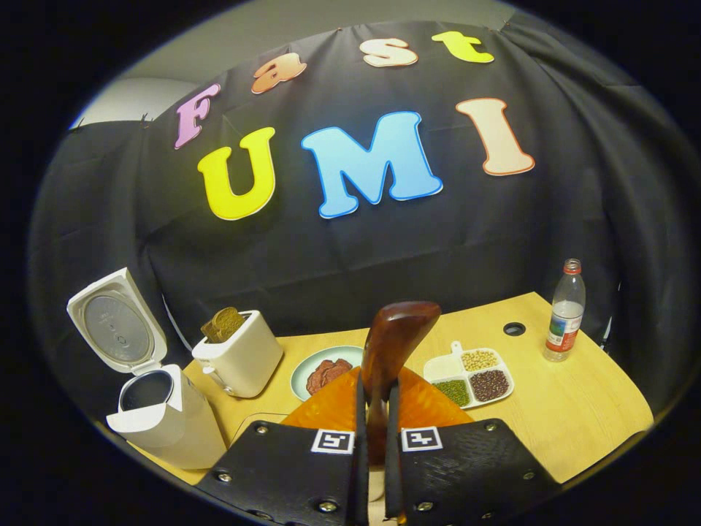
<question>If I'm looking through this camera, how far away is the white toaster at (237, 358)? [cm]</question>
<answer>45.1 cm, roughly.</answer>
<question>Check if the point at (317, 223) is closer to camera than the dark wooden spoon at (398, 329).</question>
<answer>Nope.</answer>
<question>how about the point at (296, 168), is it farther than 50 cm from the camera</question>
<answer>Yep.</answer>
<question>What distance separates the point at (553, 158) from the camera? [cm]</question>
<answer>It's about 45.0 cm away.</answer>
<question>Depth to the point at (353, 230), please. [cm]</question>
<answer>It's roughly 67.2 cm from the lens.</answer>
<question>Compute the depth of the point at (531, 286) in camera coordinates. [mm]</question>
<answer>Its depth is about 622 mm.</answer>
